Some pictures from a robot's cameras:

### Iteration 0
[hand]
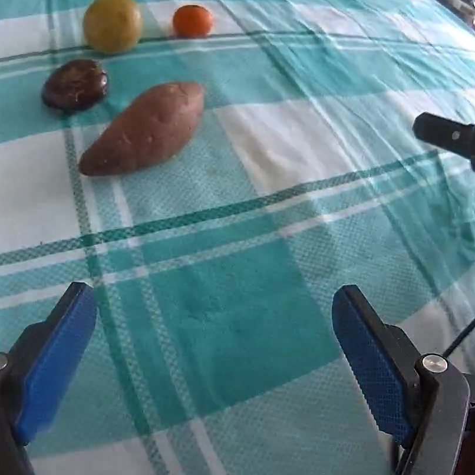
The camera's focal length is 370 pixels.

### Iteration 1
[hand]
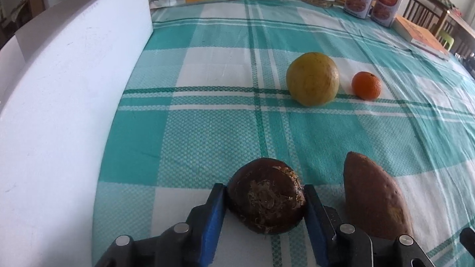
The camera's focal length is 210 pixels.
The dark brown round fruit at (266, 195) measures 4.4 centimeters across.
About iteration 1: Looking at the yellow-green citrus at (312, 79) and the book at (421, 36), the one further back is the book.
